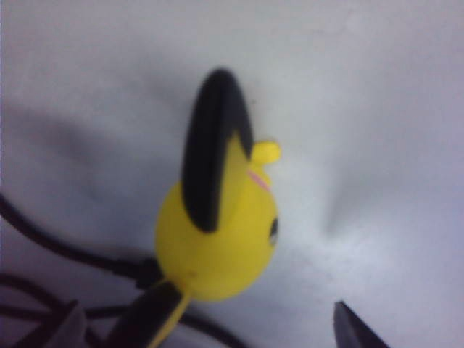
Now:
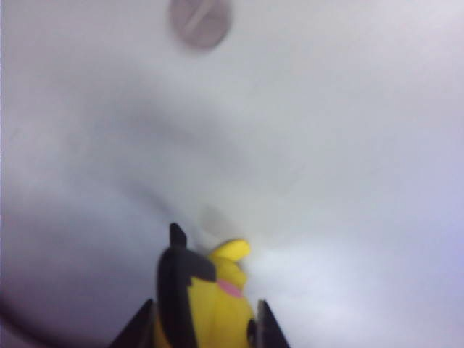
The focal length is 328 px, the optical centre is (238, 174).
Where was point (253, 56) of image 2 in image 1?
out of view
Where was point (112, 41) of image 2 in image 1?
out of view
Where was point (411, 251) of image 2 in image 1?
out of view
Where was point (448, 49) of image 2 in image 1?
out of view
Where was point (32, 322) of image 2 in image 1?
[56, 242]
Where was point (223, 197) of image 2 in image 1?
[258, 63]
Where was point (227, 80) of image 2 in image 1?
out of view
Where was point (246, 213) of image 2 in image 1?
[287, 81]
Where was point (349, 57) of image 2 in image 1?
out of view
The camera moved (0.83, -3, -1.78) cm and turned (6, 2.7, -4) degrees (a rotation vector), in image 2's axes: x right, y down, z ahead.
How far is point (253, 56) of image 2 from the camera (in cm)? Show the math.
In image 1: out of view, so can't triangulate
Estimated depth: about 10.0 cm
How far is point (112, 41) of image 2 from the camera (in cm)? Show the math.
In image 1: out of view, so can't triangulate
Estimated depth: about 10.5 cm
